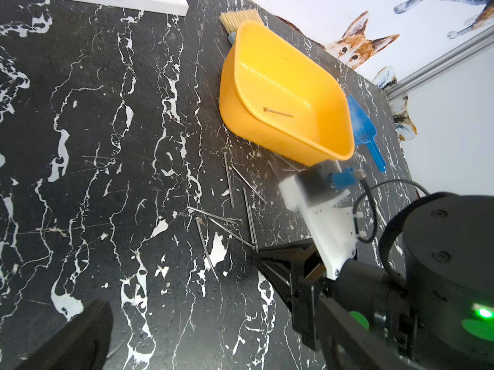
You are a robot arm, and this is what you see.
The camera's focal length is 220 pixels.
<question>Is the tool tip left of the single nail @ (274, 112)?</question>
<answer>Yes.</answer>
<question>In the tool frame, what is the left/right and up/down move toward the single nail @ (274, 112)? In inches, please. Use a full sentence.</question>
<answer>In the tool frame, pointing the fingers straight at the single nail @ (274, 112) calls for a shift of 4.1 in to the right and 1.2 in up.</answer>
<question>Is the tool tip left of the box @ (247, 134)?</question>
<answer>Yes.</answer>
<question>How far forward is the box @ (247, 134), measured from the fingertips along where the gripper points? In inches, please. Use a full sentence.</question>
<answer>The axial distance from the jaws to the box @ (247, 134) is 9.5 in.</answer>
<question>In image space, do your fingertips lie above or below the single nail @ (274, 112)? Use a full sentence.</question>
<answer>In the picture, the fingertips are below the single nail @ (274, 112).</answer>
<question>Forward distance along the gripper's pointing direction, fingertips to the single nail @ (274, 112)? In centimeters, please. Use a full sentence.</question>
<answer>To be level with the single nail @ (274, 112), the gripper must still advance 32.8 cm.</answer>
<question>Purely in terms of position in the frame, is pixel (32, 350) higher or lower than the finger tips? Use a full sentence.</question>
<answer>In the frame, pixel (32, 350) appears lower than the finger tips.</answer>
